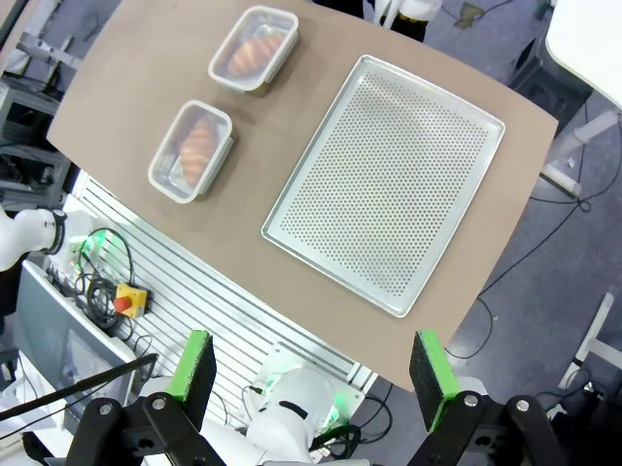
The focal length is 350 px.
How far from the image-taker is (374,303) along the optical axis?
61.4 cm

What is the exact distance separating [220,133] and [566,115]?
130.1 centimetres

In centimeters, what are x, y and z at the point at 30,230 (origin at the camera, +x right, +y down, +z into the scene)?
(-72.0, -2.4, 69.8)

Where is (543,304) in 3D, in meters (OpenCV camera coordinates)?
(1.054, 0.292, 1.343)

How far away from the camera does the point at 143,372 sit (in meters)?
0.823

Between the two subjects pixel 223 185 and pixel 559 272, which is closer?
pixel 223 185

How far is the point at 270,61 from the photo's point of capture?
66.5cm

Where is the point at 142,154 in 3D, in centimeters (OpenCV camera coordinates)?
(-39.0, -19.7, 73.2)

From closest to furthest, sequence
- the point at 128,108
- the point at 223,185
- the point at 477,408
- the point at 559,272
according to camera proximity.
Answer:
the point at 477,408
the point at 223,185
the point at 128,108
the point at 559,272

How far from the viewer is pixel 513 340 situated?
1373mm

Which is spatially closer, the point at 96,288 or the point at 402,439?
the point at 96,288

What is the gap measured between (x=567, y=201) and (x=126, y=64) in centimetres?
178.3

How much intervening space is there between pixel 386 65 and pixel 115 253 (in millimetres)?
854

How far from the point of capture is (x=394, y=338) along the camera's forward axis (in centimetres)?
60.7

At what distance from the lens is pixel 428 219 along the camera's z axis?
598 millimetres

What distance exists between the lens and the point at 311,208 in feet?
2.114

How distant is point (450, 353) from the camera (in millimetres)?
1442

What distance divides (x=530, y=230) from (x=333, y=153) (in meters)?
1.192

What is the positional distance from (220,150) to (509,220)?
546 millimetres

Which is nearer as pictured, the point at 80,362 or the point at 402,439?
the point at 80,362

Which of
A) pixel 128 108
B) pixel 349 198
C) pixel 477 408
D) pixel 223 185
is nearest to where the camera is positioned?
pixel 477 408

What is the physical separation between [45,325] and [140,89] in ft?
2.676

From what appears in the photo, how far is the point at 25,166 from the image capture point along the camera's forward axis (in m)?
1.763
